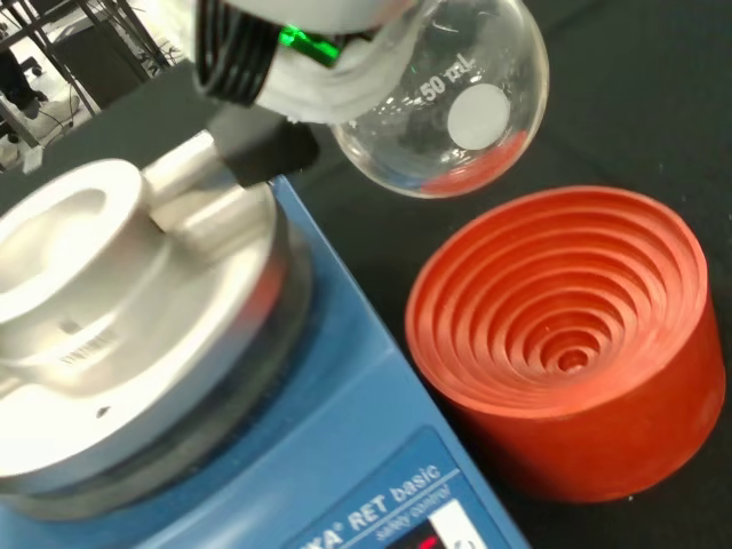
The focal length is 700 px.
Q1. In terms of distance to the camera, which is greater: the spot at pixel (652, 33) or the spot at pixel (257, 478)?
A1. The spot at pixel (652, 33) is more distant.

Q2. what's the real distance the empty red ribbed stand at (567, 342) to the spot at pixel (128, 356)
A2. Roughly 15 centimeters.

Q3. Find the distance between the empty red ribbed stand at (567, 342) and the camera.
A3. Depth: 25 centimeters.

Q4. Pick the nearer of the spot at pixel (44, 32) and the spot at pixel (674, 427).
A4. That would be the spot at pixel (674, 427).

Q5. Where along the depth axis is the spot at pixel (665, 244), counting from the camera?
A5. Estimated at 22 centimeters.

